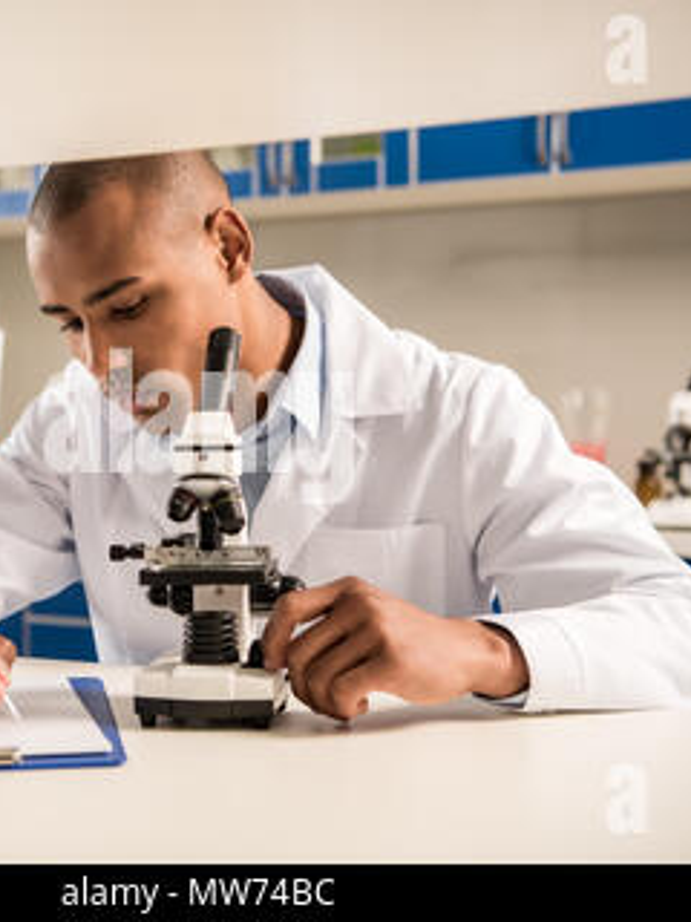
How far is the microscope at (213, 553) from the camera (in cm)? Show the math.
Edge pixels: (210, 332), (274, 720)
Actual size ≈ 25.7 cm
Apparent size = √((274 − 210)² + (720 − 332)²) = 393 px
Focal length ≈ 1200 px
Distance from the camera = focal length × actual size ÷ apparent size = 1200 × 25.7 ÷ 393 = 78.5 cm
